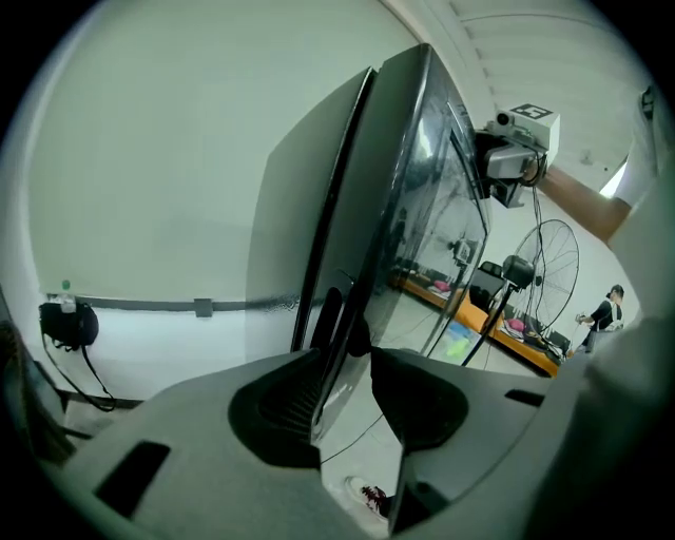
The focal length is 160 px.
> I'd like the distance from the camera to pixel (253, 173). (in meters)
0.500 m
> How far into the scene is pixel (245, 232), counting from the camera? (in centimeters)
57.9 cm
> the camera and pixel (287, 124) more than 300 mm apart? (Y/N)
Y
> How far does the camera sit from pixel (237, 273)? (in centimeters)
62.8 cm
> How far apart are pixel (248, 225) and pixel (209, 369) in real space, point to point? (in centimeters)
59.8 cm
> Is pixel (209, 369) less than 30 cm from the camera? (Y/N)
N
